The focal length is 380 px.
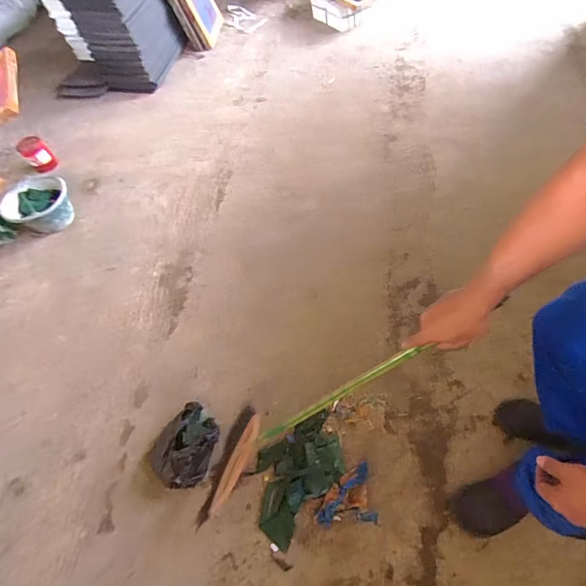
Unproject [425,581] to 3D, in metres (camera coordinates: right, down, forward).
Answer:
(0.328, 0.693, 0.984)

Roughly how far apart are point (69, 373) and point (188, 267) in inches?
19.88

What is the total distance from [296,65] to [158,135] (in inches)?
32.99

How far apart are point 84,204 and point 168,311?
671mm

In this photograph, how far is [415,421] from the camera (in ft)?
3.735

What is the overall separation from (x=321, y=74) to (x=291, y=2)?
2.190ft

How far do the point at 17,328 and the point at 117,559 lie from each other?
32.51 inches

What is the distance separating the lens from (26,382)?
132.2 centimetres

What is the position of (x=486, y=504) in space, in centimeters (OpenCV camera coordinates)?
(51.1, 54.6, 102.3)

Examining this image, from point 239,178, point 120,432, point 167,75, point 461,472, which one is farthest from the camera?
point 167,75

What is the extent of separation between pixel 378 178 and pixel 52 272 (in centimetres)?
132.9

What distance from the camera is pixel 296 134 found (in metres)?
1.715

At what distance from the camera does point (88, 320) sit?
1399mm

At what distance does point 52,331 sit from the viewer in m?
1.398

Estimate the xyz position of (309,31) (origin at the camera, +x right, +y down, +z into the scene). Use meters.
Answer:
(0.096, -1.513, 2.030)

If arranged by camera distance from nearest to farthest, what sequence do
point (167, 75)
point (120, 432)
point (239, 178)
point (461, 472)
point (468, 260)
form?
point (461, 472) → point (120, 432) → point (468, 260) → point (239, 178) → point (167, 75)

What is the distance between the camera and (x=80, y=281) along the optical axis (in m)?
1.483

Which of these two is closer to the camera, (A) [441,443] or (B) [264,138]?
(A) [441,443]

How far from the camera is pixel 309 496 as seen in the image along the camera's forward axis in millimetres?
1078

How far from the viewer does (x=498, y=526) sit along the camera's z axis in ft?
3.285

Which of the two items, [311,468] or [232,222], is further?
[232,222]

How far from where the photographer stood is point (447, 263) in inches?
56.90

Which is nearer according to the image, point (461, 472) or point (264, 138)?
point (461, 472)
